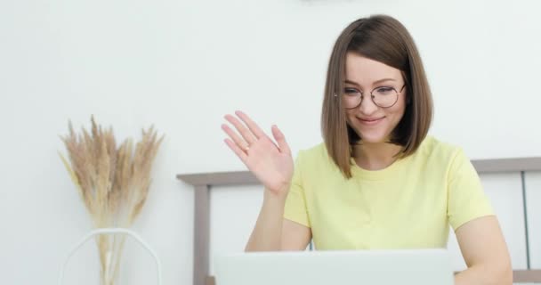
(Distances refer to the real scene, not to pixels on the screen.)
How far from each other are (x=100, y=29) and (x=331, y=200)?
1.36 metres

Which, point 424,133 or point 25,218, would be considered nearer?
point 424,133

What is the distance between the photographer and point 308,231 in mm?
1596

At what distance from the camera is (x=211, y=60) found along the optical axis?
2418 millimetres

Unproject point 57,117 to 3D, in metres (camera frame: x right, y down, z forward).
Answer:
(-0.78, -0.09, 2.58)

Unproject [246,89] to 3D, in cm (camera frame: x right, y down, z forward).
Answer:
(-8, -18, 237)

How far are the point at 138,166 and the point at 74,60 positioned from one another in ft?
1.69

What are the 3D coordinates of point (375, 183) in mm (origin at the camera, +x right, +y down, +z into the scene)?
(227, 90, 1537)

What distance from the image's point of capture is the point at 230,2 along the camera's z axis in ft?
7.94

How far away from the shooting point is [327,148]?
4.96 ft

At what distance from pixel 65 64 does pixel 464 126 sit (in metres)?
1.43

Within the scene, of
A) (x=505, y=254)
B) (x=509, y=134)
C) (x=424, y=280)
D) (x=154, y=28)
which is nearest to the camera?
(x=424, y=280)

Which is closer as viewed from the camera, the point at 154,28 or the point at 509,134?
the point at 509,134

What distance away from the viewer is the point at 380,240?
1.47 m

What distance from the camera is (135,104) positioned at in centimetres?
248

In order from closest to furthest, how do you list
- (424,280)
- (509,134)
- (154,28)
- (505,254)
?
(424,280), (505,254), (509,134), (154,28)

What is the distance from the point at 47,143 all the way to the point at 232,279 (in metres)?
1.96

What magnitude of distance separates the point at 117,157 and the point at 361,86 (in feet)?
4.16

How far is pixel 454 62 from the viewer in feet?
7.14

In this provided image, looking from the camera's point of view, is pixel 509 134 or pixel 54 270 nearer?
pixel 509 134

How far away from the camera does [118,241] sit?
244cm

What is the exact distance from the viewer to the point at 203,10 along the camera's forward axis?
96.2 inches

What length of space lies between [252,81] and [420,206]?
1029 millimetres
